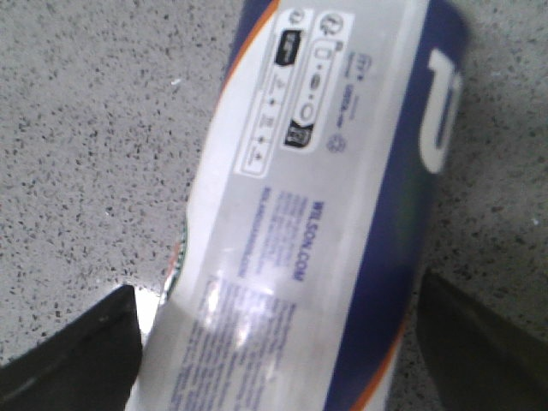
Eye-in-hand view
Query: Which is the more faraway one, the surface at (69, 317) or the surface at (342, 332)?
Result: The surface at (69, 317).
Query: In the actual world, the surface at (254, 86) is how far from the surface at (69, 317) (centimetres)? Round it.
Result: ~14 cm.
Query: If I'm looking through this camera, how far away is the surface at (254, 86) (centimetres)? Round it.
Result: ~11 cm.
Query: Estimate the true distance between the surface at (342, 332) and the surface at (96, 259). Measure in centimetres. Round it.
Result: ~13 cm.
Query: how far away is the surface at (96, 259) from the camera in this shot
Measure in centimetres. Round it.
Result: ~19 cm.
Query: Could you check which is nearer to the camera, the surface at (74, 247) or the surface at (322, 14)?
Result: The surface at (322, 14).
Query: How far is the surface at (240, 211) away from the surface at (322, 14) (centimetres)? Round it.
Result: ~5 cm.
